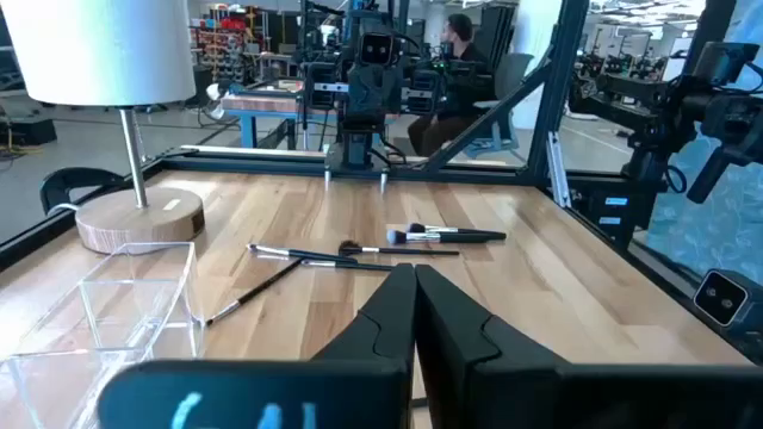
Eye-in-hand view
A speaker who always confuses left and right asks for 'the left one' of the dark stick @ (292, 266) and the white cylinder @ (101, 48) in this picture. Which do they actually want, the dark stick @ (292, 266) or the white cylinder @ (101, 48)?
the dark stick
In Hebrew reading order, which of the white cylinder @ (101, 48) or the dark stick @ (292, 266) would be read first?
the dark stick
